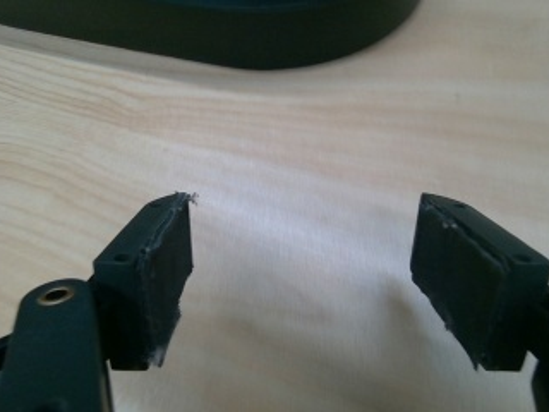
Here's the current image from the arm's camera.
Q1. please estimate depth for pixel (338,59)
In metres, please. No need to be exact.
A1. about 0.17 metres

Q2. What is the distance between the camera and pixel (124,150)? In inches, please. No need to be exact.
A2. about 6 inches

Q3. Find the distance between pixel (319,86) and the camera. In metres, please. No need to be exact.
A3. about 0.16 metres

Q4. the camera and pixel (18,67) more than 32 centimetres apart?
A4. no

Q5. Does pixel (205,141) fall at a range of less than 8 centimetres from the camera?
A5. no

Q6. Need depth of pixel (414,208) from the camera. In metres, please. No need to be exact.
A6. about 0.13 metres

